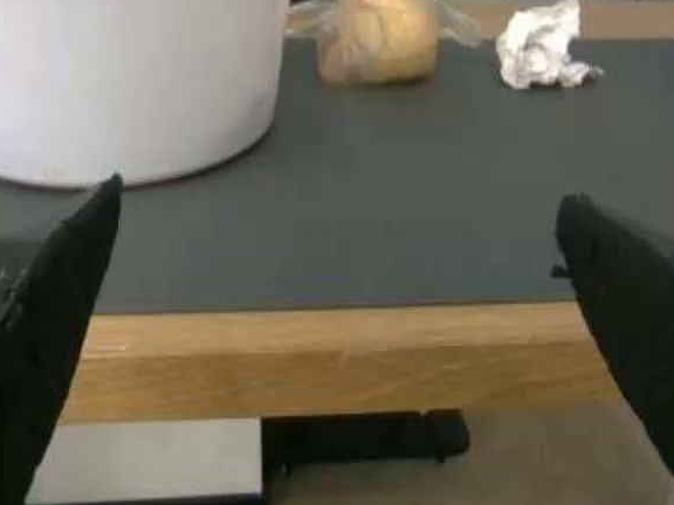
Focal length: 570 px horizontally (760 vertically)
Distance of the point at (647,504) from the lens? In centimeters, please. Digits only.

124

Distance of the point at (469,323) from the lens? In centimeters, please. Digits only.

22

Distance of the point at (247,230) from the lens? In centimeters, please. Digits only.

26

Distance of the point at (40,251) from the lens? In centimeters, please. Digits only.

10

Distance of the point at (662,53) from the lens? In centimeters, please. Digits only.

57

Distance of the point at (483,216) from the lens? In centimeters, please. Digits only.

28

